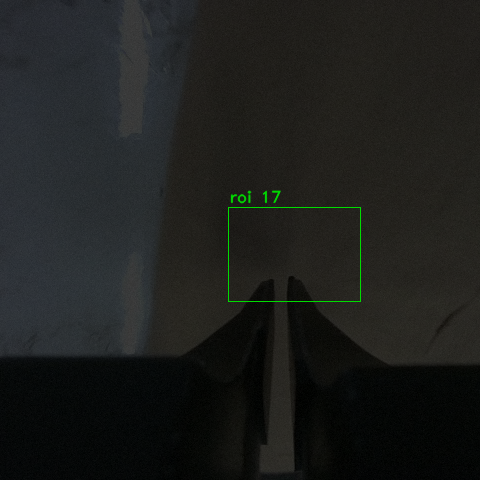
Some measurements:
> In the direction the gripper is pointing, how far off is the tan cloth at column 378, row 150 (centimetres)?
around 3.6 cm
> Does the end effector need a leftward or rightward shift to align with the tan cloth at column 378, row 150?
right
